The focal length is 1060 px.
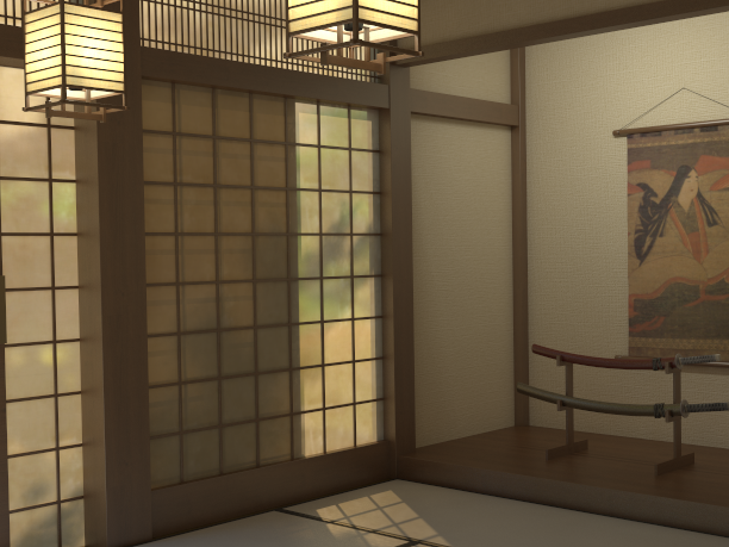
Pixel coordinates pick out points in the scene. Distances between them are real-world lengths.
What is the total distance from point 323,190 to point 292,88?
0.62 metres

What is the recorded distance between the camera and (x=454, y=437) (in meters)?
6.91

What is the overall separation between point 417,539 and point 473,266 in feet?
8.20

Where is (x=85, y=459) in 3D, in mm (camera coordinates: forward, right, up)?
(4975, -1323, -880)

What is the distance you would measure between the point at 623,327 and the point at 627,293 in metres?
0.22

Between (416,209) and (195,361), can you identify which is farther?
(416,209)

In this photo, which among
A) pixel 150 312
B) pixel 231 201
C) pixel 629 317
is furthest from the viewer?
pixel 629 317

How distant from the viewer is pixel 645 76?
6770 mm

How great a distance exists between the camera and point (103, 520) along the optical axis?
4.89 metres

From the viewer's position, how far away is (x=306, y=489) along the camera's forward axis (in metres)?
5.88

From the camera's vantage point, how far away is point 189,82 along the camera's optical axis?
5263mm

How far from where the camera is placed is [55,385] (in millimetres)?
4891

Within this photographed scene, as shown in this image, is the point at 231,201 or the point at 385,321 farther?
the point at 385,321

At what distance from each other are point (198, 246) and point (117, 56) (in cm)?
223

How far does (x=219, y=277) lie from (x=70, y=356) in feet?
2.96

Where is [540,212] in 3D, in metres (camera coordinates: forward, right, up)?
(7.33, 1.21, 0.42)

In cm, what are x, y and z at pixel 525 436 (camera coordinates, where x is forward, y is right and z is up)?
(697, 106, -108)

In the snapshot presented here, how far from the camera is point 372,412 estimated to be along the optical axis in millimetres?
6355

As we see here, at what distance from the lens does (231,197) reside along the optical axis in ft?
18.2

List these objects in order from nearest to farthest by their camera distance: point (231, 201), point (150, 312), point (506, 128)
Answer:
point (150, 312) < point (231, 201) < point (506, 128)

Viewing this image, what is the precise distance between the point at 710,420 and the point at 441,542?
2.42m

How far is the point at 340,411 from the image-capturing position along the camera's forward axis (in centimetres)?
615

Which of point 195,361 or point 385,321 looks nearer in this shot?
point 195,361
